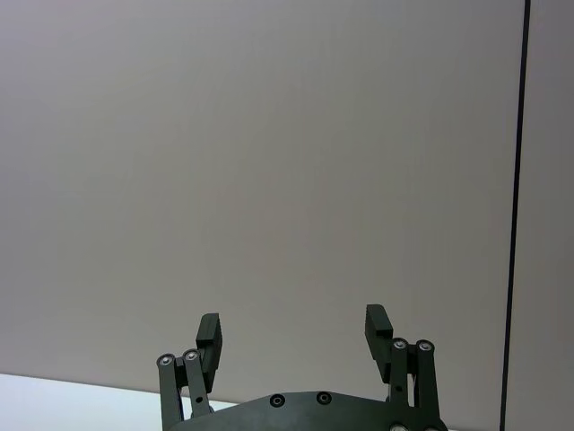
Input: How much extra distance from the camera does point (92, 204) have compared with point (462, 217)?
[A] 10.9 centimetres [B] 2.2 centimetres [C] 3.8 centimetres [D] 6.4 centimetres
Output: [A]
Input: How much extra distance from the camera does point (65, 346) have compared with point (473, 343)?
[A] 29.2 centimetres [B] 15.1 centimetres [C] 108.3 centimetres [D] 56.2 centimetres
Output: [B]
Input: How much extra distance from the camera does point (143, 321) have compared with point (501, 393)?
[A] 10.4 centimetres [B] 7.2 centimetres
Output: [A]
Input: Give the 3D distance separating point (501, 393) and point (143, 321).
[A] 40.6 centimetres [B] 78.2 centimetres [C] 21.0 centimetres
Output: [A]
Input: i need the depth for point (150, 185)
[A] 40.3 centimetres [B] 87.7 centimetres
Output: [A]
